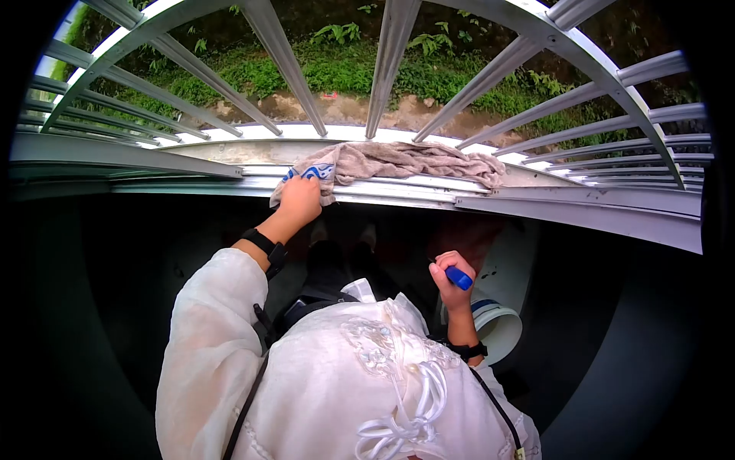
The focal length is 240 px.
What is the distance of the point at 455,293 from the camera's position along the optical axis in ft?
1.114

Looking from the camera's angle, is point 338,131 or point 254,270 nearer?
point 254,270

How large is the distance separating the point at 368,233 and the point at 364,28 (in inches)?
71.79

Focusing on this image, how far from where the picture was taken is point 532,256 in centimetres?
109.7

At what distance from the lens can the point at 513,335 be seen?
88.5 centimetres

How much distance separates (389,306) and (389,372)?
0.156m

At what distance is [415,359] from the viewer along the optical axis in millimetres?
211

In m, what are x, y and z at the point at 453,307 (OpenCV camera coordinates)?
(0.150, 0.145, 0.349)

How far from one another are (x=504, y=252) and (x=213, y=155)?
1363 mm

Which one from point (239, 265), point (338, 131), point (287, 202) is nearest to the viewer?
point (239, 265)

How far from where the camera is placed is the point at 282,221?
1.183 ft

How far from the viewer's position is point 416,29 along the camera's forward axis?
157.1cm

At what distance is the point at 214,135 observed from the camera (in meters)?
0.492

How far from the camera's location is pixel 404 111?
6.155ft

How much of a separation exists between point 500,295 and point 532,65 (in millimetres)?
2141

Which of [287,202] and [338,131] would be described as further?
[338,131]

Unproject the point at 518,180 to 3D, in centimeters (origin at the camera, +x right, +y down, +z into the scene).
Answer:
(44.0, -11.2, 54.8)

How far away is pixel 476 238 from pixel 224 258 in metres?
1.130

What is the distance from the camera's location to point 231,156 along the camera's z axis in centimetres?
51.6

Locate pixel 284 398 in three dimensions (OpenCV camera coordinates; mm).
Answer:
(-61, 140, 138)

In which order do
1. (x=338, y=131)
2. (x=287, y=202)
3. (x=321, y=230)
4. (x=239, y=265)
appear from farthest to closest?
(x=321, y=230)
(x=338, y=131)
(x=287, y=202)
(x=239, y=265)

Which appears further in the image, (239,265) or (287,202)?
(287,202)

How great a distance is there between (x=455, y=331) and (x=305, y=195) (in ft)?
1.160
